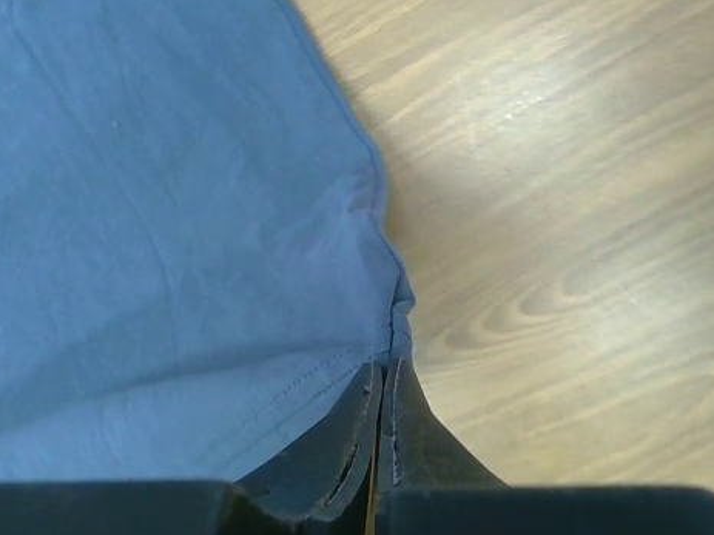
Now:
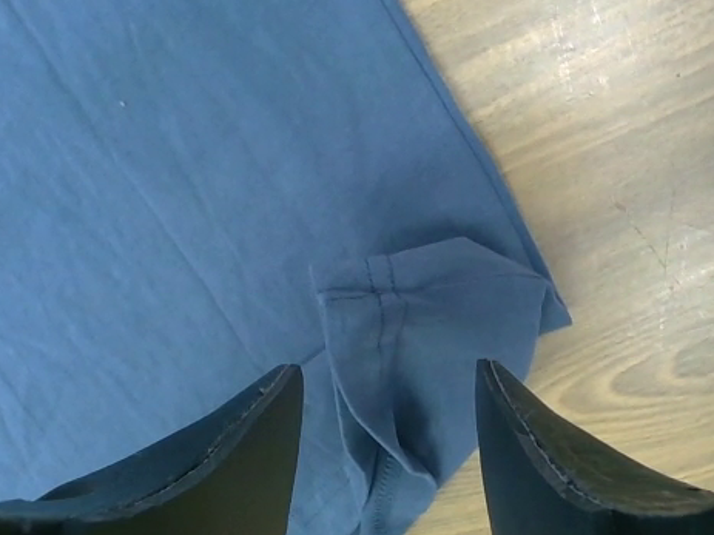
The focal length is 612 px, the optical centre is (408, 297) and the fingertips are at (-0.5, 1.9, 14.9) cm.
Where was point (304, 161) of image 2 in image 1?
[247, 162]
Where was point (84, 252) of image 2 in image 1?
[75, 240]
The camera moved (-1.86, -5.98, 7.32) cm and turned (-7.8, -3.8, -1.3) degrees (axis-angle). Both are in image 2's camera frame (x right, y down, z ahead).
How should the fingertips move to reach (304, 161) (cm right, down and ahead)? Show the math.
Same point in image 1: (247, 162)
Lens distortion: small
With the camera's turn undone = (247, 162) rotated by (7.8, 3.8, 1.3) degrees = (288, 71)
Parallax in y = 71 - 161 = -90 px
Pixels from centre = 71 - 297 = -226 px
Depth = (focal length · move down - pixels from centre · move ahead) / parallax = (612 · (-5.98) - (-226) · 7.32) / (-90) = (-3659.76 - (-1654.32)) / (-90) = -2005.44 / (-90) = 22.3 cm
Right of the camera = (x - centre x) · depth / focal length = (304 - 408) · 22.3 / 612 = -3.8 cm
Down from the camera = (y - centre y) · depth / focal length = (161 - 297) · 22.3 / 612 = -5.0 cm
Offset = (right, down, depth) - fingertips = (-3.8, -5.0, 22.3) - (-0.5, 1.9, 14.9) = (-3.3, -6.9, 7.4) cm
If I closed now, would that point be between the fingertips? no
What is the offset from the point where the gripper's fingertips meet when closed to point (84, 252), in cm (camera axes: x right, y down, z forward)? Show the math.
Same point in image 1: (75, 240)
Lens distortion: small
With the camera's turn undone = (75, 240) rotated by (7.8, 3.8, 1.3) degrees = (121, 151)
Parallax in y = 151 - 252 = -101 px
Pixels from centre = 151 - 297 = -146 px
Depth = (focal length · move down - pixels from centre · move ahead) / parallax = (612 · (-5.98) - (-146) · 7.32) / (-101) = (-3659.76 - (-1068.72)) / (-101) = -2591.04 / (-101) = 25.7 cm
Right of the camera = (x - centre x) · depth / focal length = (84 - 408) · 25.7 / 612 = -13.6 cm
Down from the camera = (y - centre y) · depth / focal length = (252 - 297) · 25.7 / 612 = -1.9 cm
Offset = (right, down, depth) - fingertips = (-13.6, -1.9, 25.7) - (-0.5, 1.9, 14.9) = (-13.1, -3.8, 10.8) cm
If I closed now, would that point be between the fingertips? no
